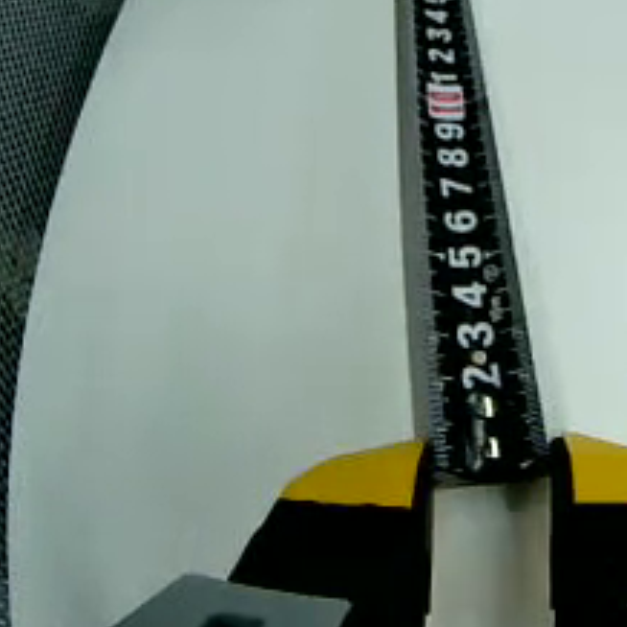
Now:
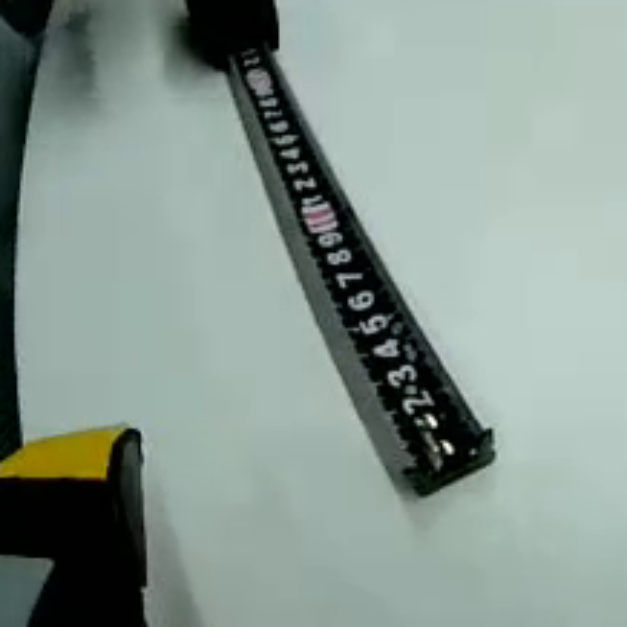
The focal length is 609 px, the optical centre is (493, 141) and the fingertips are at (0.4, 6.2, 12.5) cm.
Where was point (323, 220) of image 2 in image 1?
[449, 105]
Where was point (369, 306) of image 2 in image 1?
[467, 231]
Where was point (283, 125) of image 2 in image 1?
out of view
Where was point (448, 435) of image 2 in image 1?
[502, 433]
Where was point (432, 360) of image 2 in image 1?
[519, 330]
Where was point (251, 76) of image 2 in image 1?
out of view
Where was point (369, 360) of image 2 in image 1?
[443, 302]
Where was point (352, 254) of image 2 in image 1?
[469, 158]
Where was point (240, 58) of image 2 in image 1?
out of view
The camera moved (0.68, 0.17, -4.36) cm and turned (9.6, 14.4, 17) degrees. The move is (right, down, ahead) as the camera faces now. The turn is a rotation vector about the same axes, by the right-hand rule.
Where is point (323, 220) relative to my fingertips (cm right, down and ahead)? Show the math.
Match in image 1: (449, 105)
Lens distortion: too large to triangulate
Depth ≈ 21.0 cm
Right of the camera ≈ -6.0 cm
Down from the camera ≈ 2.8 cm
From the fingertips = (right, down, depth) − fingertips = (-6.0, 2.8, 21.0) − (0.4, 6.2, 12.5) = (-6.4, -3.4, 8.5) cm
Between the fingers? no
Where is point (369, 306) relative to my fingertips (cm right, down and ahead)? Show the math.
Match in image 1: (467, 231)
Lens distortion: too large to triangulate
Depth ≈ 18.2 cm
Right of the camera ≈ -3.8 cm
Down from the camera ≈ 5.1 cm
From the fingertips = (right, down, depth) − fingertips = (-3.8, 5.1, 18.2) − (0.4, 6.2, 12.5) = (-4.2, -1.1, 5.7) cm
Between the fingers? no
